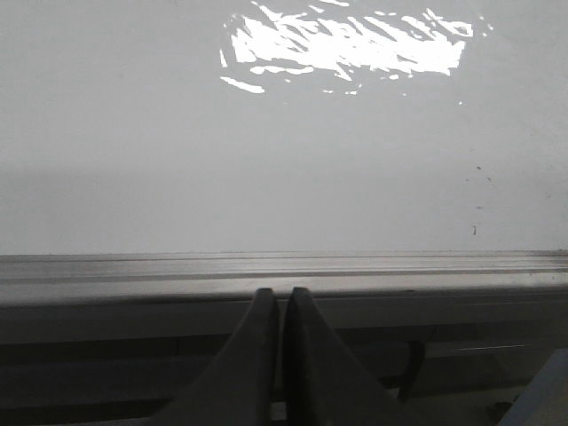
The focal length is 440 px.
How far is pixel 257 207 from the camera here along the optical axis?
0.607 feet

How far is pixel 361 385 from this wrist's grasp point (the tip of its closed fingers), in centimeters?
4.7

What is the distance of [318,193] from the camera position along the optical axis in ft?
0.628

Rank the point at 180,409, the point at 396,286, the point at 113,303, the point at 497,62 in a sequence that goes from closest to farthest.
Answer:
the point at 180,409, the point at 113,303, the point at 396,286, the point at 497,62

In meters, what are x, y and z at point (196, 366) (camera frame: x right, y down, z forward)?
(-0.037, 0.072, 0.186)

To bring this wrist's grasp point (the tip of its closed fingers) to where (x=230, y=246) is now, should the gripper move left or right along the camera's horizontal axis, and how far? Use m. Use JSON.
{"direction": "left", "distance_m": 0.022}

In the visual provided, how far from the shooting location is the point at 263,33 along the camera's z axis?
0.197 m

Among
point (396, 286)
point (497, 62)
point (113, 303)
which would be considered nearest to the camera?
point (113, 303)

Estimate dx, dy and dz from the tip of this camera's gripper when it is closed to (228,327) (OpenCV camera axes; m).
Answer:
(-0.022, 0.020, 0.061)

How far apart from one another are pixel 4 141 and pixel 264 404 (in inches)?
6.09

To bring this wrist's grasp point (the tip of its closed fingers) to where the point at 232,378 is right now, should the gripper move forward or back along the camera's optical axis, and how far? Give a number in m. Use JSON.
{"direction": "back", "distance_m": 0.044}

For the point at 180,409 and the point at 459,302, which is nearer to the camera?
the point at 180,409

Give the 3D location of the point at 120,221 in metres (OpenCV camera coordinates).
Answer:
(-0.065, 0.010, 0.173)

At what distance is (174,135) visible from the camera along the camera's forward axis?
0.598 ft

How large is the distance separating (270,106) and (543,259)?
148 millimetres

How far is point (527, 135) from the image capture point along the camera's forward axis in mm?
218

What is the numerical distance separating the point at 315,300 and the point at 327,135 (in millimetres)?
72

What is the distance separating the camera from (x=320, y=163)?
0.194 m

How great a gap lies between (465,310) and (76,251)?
0.545 ft

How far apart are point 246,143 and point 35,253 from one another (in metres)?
0.091

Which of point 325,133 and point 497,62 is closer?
point 325,133

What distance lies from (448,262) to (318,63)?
0.108m

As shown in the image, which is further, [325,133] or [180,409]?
[325,133]

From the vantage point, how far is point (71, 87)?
176mm

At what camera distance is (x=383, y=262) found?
193 millimetres

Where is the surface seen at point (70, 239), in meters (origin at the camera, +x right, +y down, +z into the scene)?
(-0.082, 0.017, 0.168)

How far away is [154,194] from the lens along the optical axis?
0.177m
